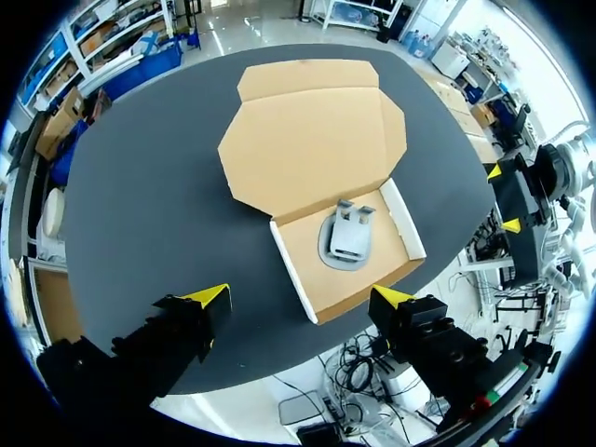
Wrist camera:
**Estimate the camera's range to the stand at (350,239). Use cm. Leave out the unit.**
26

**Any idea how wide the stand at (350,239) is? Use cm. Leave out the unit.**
8

